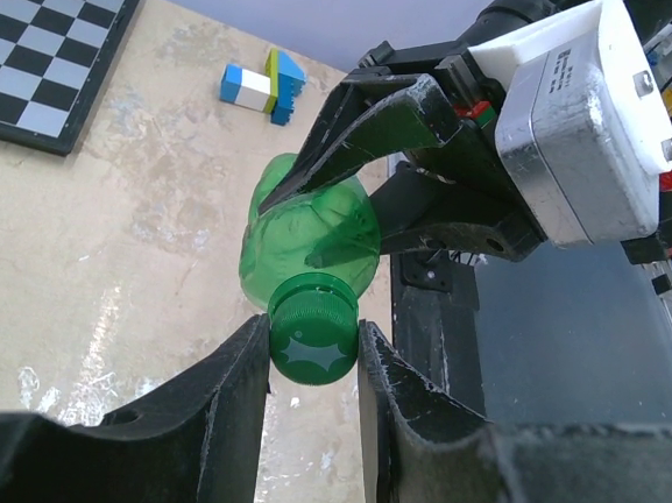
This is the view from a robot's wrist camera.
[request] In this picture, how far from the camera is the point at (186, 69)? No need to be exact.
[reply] The camera is 58 centimetres from the point at (186, 69).
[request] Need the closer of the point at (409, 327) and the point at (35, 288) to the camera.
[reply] I'd say the point at (35, 288).
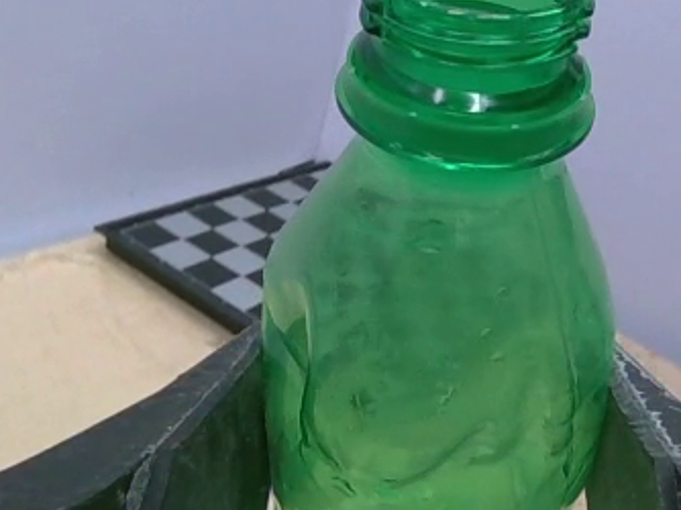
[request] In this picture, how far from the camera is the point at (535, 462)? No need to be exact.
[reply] The camera is 10 centimetres from the point at (535, 462).
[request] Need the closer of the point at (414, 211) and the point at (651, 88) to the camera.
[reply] I'd say the point at (414, 211).
